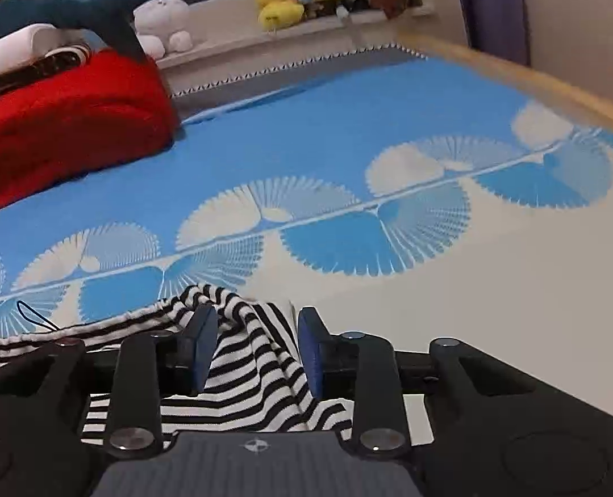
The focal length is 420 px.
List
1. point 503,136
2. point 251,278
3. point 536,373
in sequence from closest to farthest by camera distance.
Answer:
point 536,373
point 251,278
point 503,136

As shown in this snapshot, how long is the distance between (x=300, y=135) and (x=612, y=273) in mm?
642

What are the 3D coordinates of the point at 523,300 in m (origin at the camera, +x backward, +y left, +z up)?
(-0.394, -0.223, -0.056)

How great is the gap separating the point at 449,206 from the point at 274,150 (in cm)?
38.7

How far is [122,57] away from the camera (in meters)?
0.964

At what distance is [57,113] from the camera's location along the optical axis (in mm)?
789

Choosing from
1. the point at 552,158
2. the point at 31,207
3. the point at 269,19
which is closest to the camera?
the point at 552,158

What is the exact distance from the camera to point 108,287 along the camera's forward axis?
550mm

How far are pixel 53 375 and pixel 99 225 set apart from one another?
2.355ft

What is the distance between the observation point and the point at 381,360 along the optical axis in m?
0.089

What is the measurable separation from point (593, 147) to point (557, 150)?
7.4 cm

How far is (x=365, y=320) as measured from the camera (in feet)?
1.390

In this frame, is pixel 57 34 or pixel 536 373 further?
pixel 57 34

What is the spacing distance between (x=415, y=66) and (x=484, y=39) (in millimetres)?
318

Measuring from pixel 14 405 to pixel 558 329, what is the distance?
41.9cm

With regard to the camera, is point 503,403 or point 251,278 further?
point 251,278

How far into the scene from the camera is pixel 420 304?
42.6 centimetres

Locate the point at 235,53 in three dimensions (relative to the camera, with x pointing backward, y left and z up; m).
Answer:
(-1.307, 0.229, 0.652)

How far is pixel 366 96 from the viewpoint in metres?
0.978

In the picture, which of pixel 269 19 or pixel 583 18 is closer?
pixel 583 18

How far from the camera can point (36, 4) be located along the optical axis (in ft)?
2.738

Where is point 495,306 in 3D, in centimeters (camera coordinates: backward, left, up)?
(-39.8, -19.1, -6.0)

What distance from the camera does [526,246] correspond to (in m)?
0.456
